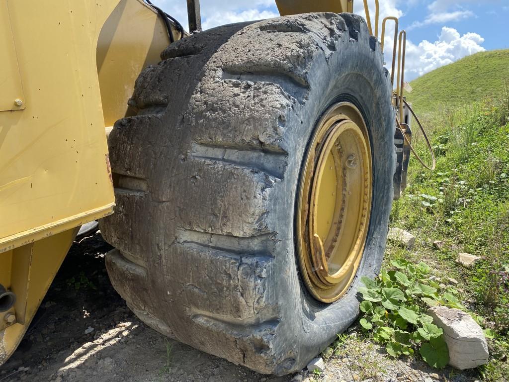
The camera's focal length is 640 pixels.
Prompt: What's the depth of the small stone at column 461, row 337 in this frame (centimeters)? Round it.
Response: 339cm

